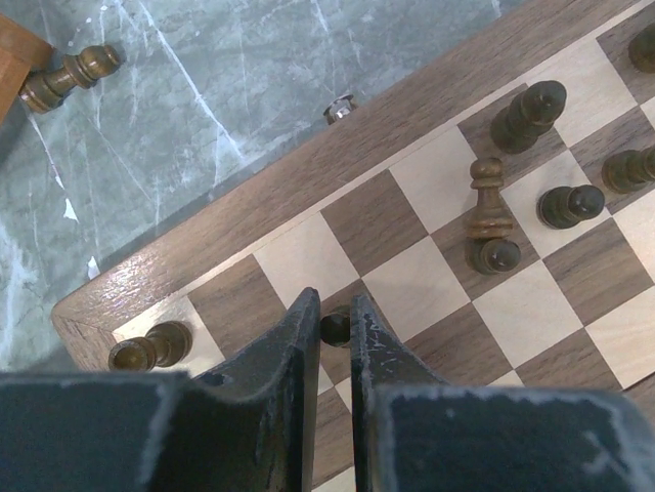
(1) How far from the surface at x=467, y=129 is the surface at x=94, y=142? Report lengths in mm.
Solution: 164 mm
(2) The surface at x=351, y=210 further away than the surface at x=14, y=288?
Solution: No
(3) What distance is the surface at x=322, y=402 from the camera at? Report lengths in mm.
Solution: 170 mm
(4) Could you check if the surface at x=425, y=339 is closer to the camera than 300 mm?
Solution: Yes
(5) what is distance of the surface at x=94, y=142 to the camera
Report lengths in mm.
Solution: 207 mm
(6) Report the depth value at the surface at x=504, y=227. Report lengths in mm.
Solution: 150 mm
